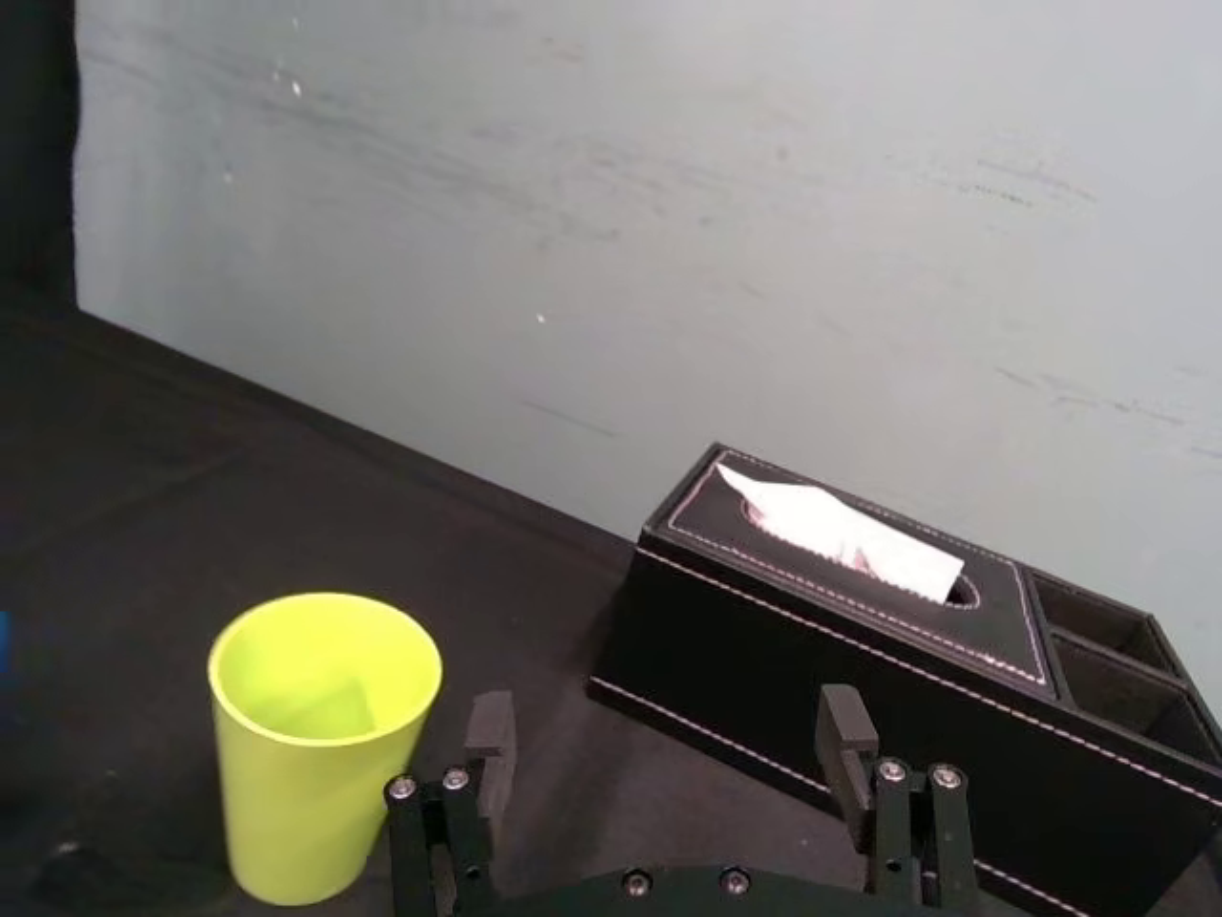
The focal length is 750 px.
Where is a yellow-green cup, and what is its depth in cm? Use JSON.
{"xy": [325, 679], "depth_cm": 25.0}
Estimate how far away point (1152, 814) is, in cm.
27.4
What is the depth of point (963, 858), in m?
0.136
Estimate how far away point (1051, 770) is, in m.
0.284
